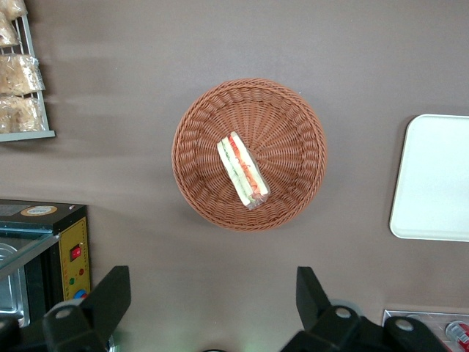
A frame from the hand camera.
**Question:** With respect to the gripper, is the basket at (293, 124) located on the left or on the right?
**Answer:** right

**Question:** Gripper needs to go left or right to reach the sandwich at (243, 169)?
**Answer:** right

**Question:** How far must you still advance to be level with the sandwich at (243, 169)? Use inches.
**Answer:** roughly 13.7 in

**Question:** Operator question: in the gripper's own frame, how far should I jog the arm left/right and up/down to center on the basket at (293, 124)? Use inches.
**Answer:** right 5.0 in, up 3.7 in

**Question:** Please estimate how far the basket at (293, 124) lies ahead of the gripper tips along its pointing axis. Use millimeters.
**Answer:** roughly 416 mm

